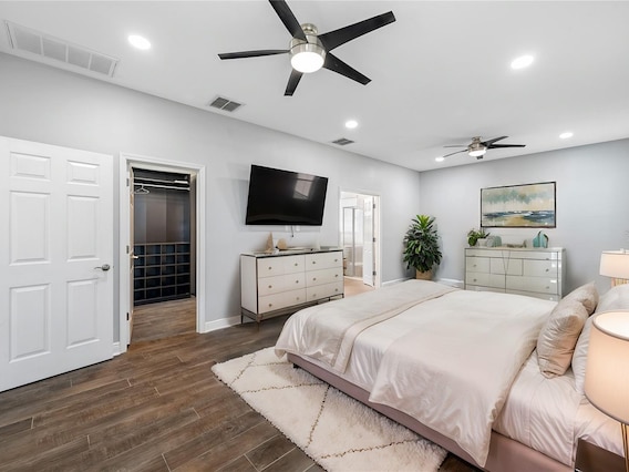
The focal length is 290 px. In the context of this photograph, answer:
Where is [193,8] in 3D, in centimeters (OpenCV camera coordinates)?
(-86, -161, 207)

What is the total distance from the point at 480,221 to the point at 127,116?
6631 millimetres

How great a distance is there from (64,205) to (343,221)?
6.55 meters

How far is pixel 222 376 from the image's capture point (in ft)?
8.69

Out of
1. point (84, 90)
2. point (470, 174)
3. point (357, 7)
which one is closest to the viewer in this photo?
point (357, 7)

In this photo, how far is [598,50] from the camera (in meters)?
2.52

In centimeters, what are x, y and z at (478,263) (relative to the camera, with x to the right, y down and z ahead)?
(331, 55, 599)

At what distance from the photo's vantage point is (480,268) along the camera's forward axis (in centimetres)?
598

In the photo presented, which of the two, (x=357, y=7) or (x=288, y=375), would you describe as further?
(x=288, y=375)

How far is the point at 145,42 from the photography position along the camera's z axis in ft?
7.99

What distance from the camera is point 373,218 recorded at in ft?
21.8

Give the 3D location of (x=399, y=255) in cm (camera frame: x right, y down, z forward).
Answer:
(200, 46, 699)

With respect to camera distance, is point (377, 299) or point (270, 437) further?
point (377, 299)

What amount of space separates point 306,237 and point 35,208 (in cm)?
338

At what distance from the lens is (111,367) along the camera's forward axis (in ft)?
9.27

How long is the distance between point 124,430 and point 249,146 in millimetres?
3471

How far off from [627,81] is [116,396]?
5.59 metres

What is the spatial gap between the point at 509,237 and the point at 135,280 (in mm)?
7230

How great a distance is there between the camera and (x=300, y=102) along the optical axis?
3.55m

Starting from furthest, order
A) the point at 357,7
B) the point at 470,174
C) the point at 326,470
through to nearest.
the point at 470,174
the point at 357,7
the point at 326,470

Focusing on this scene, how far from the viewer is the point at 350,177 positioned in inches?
229

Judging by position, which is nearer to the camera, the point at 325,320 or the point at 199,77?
the point at 325,320

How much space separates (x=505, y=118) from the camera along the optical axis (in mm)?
3990
